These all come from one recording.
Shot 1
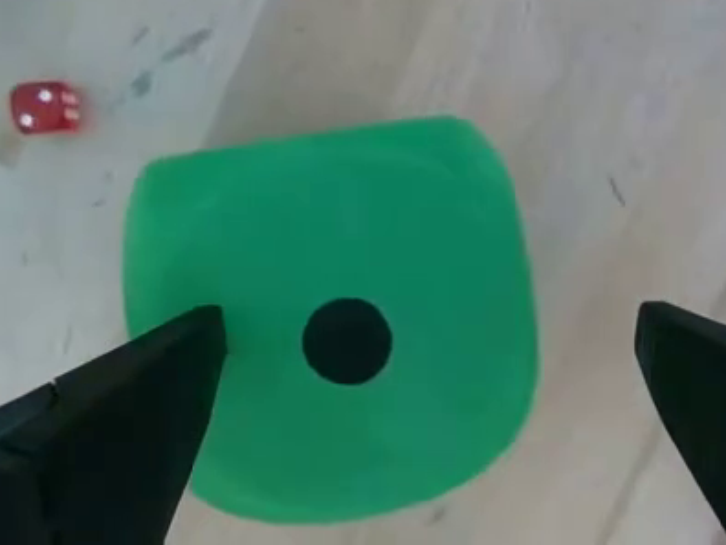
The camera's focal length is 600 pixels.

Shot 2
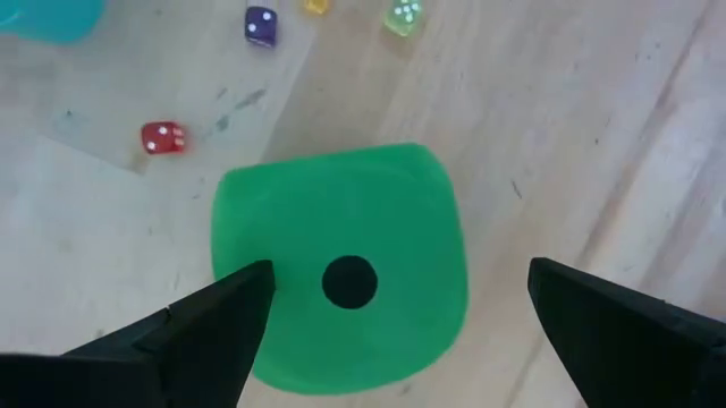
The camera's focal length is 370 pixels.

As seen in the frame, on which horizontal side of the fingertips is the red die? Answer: Left.
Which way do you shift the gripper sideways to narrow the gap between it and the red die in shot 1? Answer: Left.
